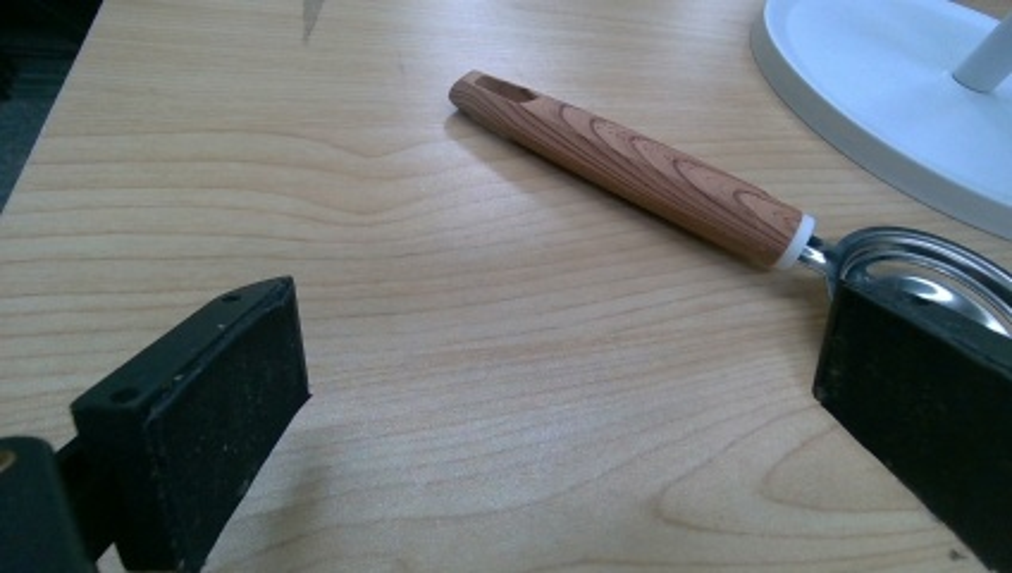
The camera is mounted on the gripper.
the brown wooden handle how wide 1.8 cm
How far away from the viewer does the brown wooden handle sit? 15.5 cm
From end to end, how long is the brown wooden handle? 11.8 cm
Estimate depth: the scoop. 15.9 cm
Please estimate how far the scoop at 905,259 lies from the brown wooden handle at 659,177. 8.1 cm
